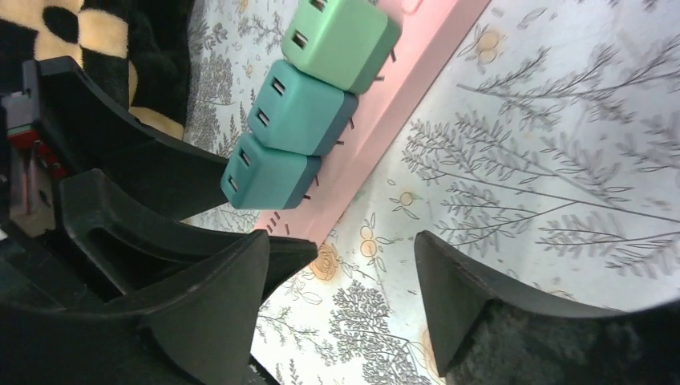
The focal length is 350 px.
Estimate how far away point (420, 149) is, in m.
0.20
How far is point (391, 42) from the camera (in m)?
0.17
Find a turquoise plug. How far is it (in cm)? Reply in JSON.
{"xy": [303, 110], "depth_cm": 17.2}
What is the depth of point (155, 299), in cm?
7.7
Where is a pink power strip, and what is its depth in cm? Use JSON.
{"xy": [435, 20], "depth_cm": 16.5}
